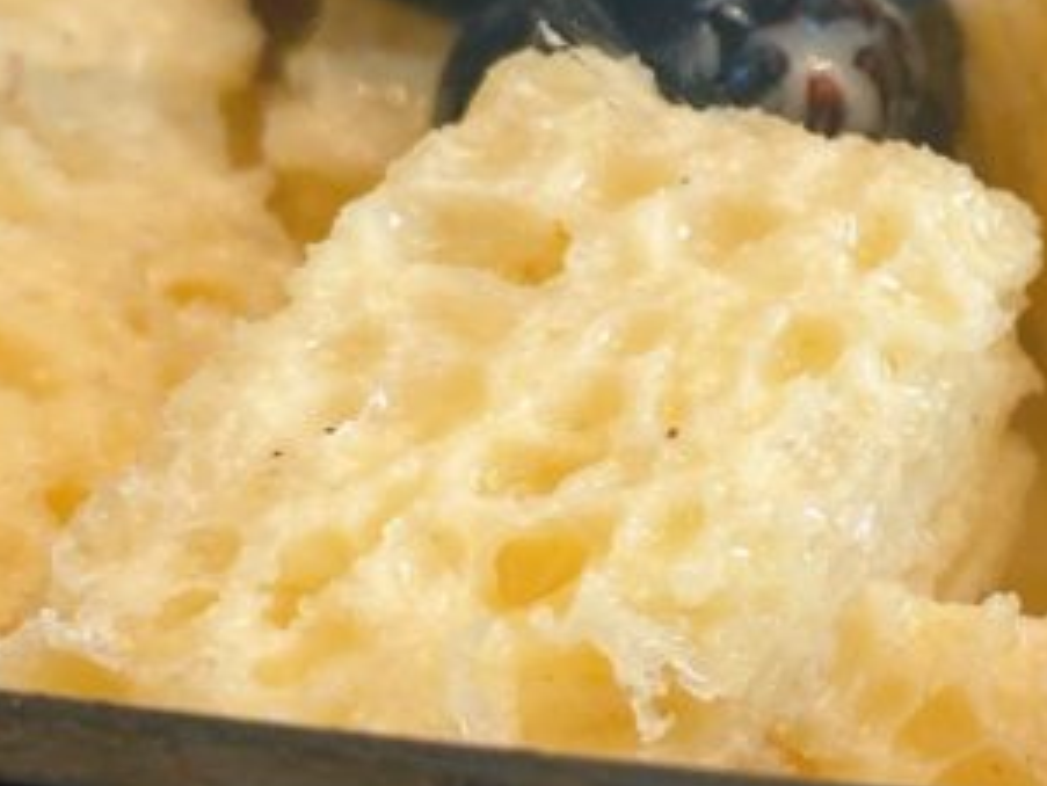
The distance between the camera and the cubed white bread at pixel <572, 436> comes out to 12.9 centimeters.
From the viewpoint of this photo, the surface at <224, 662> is 12.3 centimeters away.
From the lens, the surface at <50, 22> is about 15.5 centimeters away.
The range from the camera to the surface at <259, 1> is 16.0 centimeters.
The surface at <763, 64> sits 14.2 centimeters from the camera.
